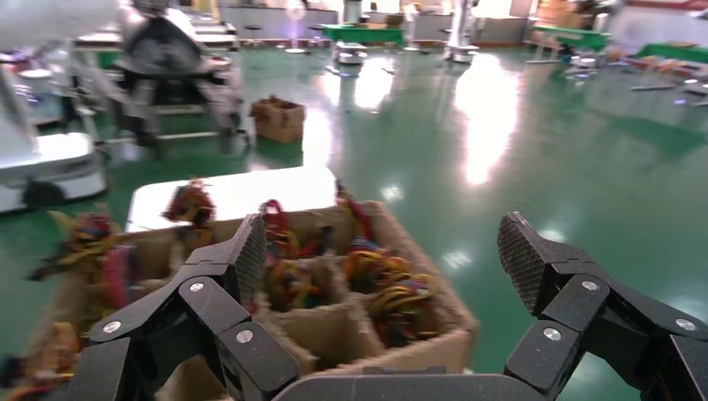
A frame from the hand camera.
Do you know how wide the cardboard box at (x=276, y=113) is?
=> 44 cm.
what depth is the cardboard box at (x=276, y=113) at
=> 284 cm.
